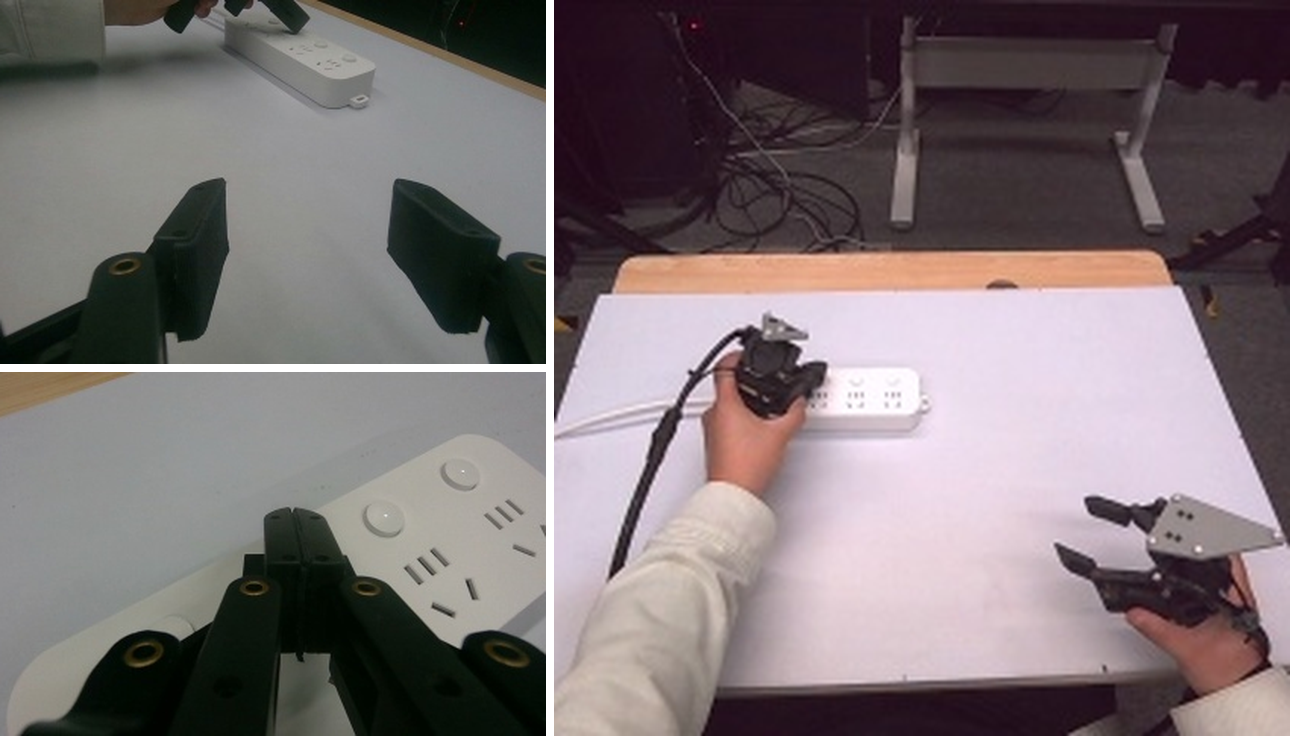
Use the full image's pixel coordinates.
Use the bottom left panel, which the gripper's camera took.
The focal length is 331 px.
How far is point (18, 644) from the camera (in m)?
0.126
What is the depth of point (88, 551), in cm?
14.6
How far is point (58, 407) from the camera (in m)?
0.196
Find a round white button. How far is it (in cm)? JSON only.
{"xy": [384, 516], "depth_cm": 12.2}
